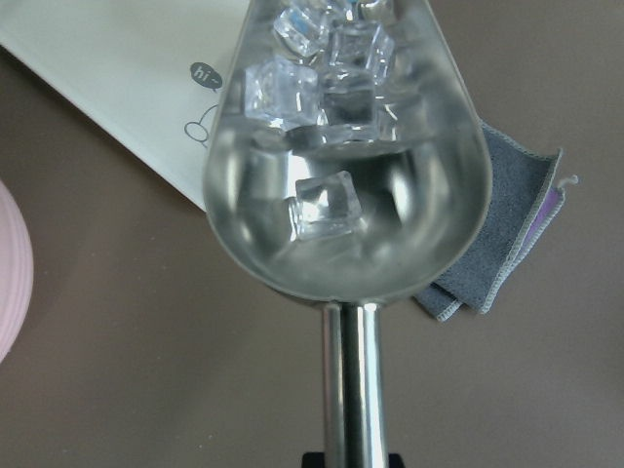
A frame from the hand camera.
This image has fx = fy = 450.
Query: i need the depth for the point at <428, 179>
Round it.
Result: 16 cm
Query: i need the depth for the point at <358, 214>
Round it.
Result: 15 cm
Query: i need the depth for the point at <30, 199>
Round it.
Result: 32 cm
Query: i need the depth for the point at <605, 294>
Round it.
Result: 33 cm
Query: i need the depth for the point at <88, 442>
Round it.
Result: 30 cm
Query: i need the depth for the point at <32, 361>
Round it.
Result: 30 cm
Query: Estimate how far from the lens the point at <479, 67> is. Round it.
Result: 35 cm
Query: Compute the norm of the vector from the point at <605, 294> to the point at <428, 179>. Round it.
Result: 24 cm
